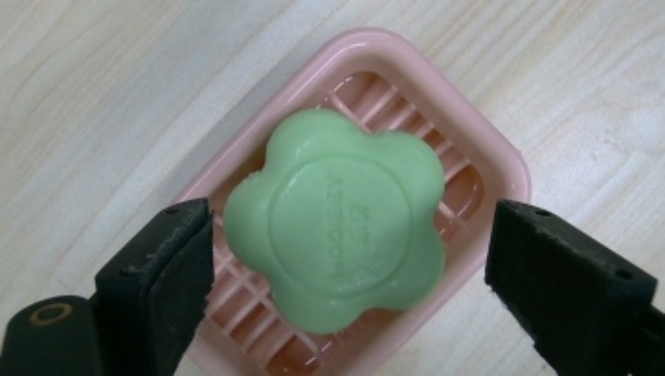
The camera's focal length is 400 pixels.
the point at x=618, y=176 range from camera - 16.2 cm.
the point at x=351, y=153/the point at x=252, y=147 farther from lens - The point at x=252, y=147.
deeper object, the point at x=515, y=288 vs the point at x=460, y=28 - The point at x=460, y=28.
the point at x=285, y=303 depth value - 11.0 cm.
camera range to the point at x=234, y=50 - 15.6 cm.
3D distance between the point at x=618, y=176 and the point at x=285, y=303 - 14.1 cm.
